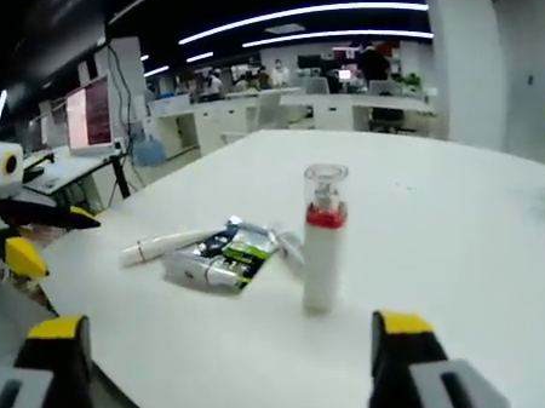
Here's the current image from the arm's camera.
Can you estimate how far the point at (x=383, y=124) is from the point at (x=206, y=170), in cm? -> 306.8
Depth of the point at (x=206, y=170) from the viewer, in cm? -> 79.1
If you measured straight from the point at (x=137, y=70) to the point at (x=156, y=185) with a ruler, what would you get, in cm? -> 486.5
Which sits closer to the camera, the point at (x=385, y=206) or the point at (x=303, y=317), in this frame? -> point at (x=303, y=317)
